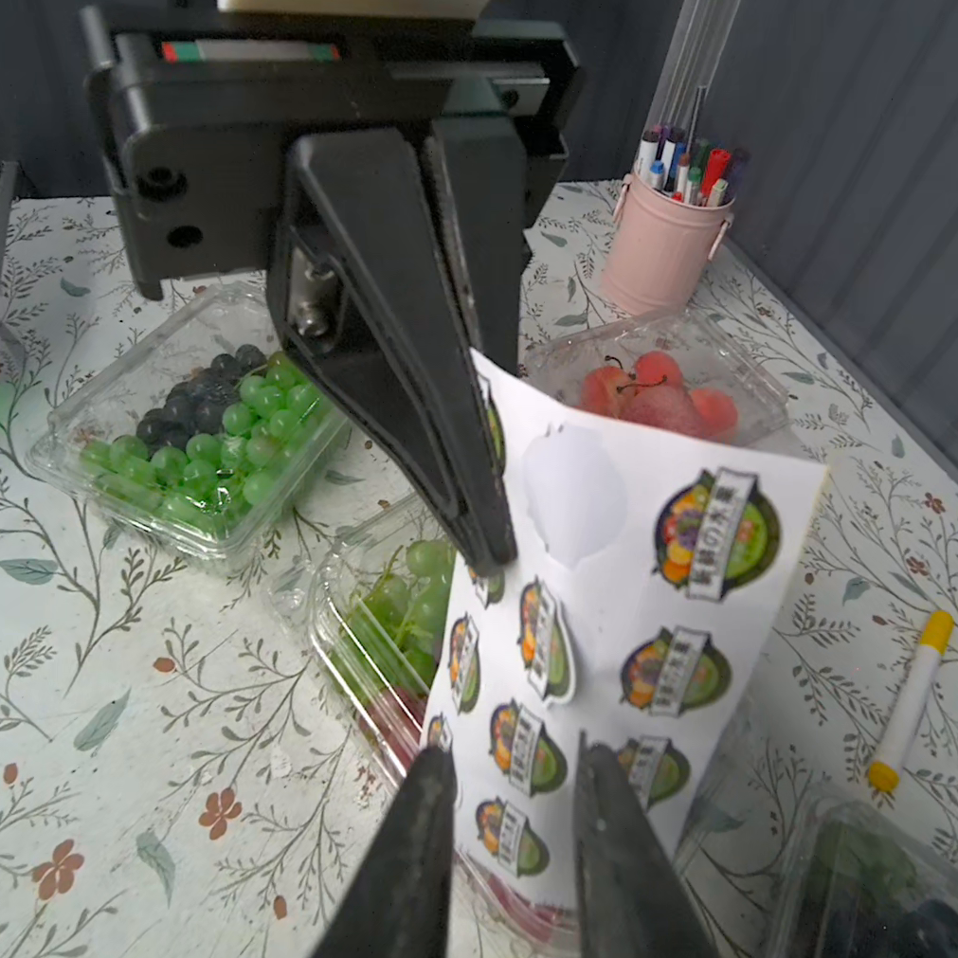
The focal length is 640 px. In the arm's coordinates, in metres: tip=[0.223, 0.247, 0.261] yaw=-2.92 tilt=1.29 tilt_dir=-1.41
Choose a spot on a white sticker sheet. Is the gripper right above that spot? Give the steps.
White sticker sheet: at (625, 608)
Where the gripper would land: below the picture
Offset right in the picture ~ 0.014 m
Offset up in the picture ~ 0.021 m
Picture right, in the arm's axes = (cos(yaw), sin(yaw)) = (cos(-2.92), sin(-2.92)) = (-0.976, -0.220)
Picture up, in the arm's axes = (-sin(yaw), cos(yaw)) = (0.220, -0.976)
Move = offset right * picture right + offset up * picture up = 0.014 * (-0.976, -0.220) + 0.021 * (0.220, -0.976) = (-0.009, -0.024) m
Target = tip + move = (0.223, 0.247) + (-0.009, -0.024) = (0.214, 0.223) m
Distance to move = sqrt((-0.009)**2 + (-0.024)**2) = 0.026 m
Lined up (within 0.02 m)? 0.026 >= 0.02, so no
